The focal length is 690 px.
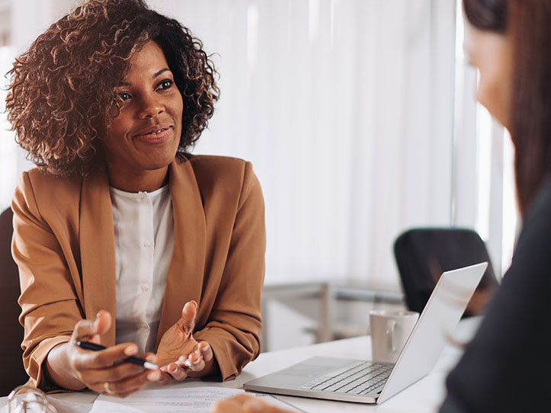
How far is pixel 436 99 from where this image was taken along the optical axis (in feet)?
10.1

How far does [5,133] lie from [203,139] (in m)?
1.75

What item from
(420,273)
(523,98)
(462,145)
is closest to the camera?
(523,98)

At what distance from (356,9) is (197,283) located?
2310 millimetres

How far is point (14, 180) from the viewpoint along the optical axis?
469cm

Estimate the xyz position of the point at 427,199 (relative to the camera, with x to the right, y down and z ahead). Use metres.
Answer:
(0.69, -0.03, 3.12)

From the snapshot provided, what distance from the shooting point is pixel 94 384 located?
3.24ft

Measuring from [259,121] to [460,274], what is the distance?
2761mm

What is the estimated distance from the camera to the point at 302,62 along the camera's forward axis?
3539 mm

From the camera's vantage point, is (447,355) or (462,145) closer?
(447,355)

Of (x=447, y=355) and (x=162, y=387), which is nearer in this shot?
(x=162, y=387)

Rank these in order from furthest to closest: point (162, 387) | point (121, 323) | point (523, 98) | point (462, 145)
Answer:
point (462, 145) > point (121, 323) > point (162, 387) > point (523, 98)

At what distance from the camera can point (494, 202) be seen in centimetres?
294

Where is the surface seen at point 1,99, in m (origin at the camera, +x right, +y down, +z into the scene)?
(-1.99, -0.78, 4.93)

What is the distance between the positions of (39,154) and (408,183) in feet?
6.86

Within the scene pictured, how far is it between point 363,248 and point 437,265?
125 cm

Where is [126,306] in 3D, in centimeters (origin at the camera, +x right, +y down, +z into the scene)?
(-30, 20, 137)

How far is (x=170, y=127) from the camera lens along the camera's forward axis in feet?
4.48

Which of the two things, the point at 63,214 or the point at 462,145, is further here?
the point at 462,145

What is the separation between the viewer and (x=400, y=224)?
3.20m

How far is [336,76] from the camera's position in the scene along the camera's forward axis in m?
3.41

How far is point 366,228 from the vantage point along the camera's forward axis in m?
3.32

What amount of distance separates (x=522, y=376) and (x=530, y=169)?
0.17m
